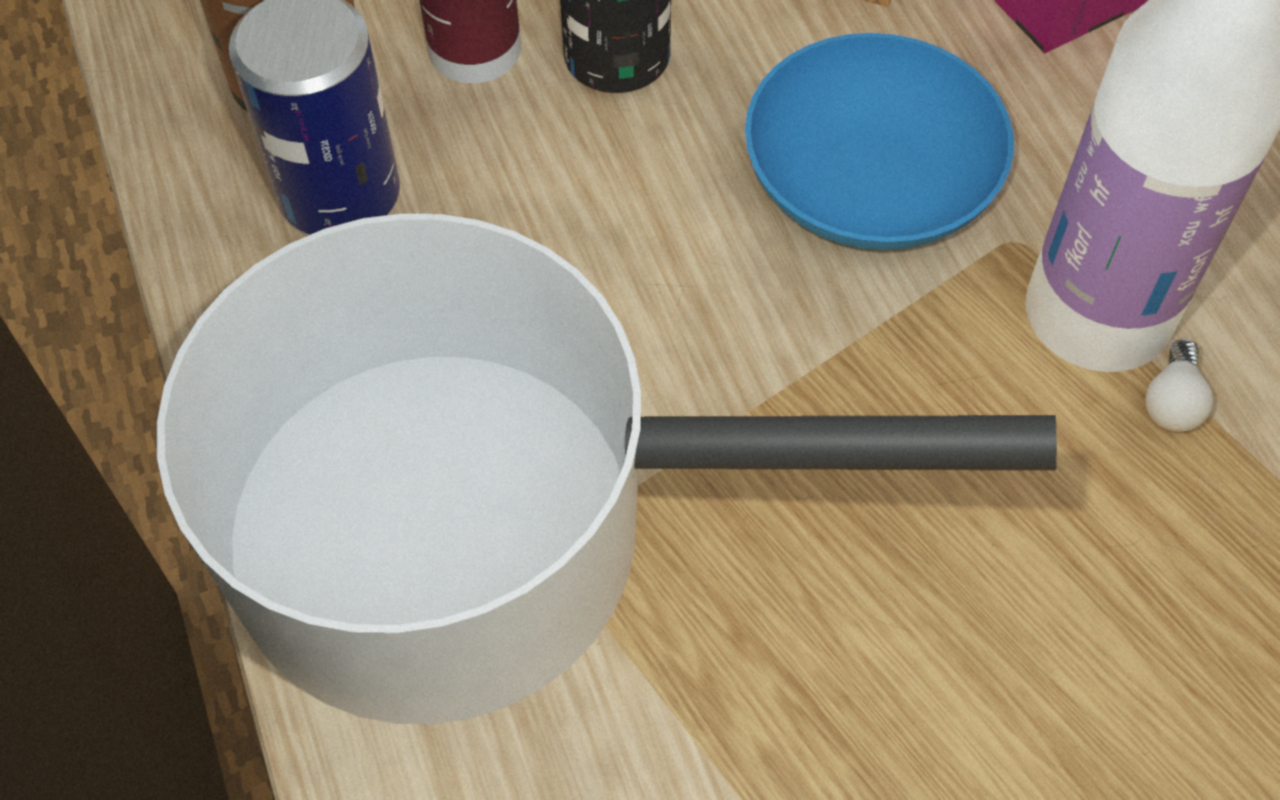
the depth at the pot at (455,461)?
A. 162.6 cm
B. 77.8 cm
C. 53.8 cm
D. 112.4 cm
B
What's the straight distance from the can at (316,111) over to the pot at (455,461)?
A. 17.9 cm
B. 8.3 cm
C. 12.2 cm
A
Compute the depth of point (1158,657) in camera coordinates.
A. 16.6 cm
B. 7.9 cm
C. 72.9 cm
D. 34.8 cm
C
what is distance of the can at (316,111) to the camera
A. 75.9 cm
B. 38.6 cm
A
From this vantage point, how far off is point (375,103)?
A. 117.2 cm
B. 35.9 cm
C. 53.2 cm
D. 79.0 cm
D
